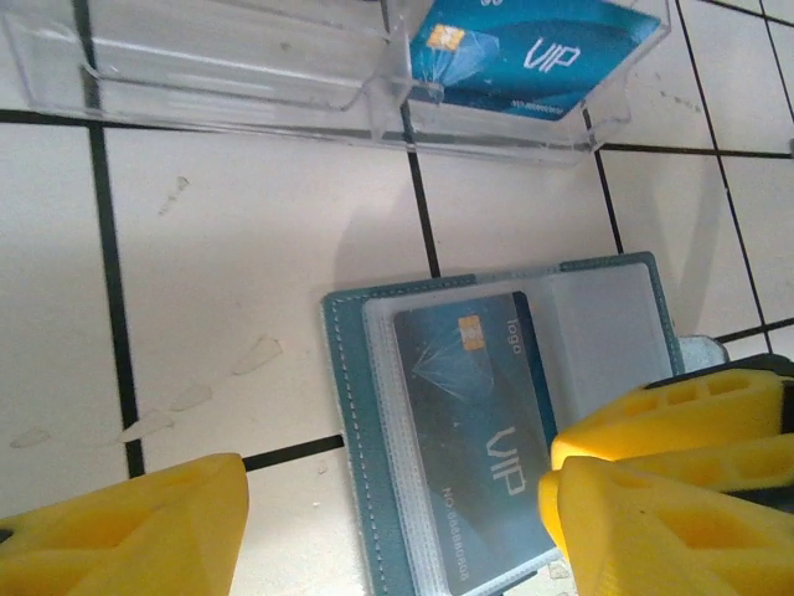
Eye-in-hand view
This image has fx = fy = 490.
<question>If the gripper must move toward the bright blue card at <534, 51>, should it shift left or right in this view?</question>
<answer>Right.</answer>
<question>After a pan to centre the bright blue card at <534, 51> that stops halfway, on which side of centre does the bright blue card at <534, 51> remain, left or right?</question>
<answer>Right.</answer>
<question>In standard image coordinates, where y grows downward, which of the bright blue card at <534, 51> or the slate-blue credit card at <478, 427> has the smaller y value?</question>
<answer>The bright blue card.</answer>
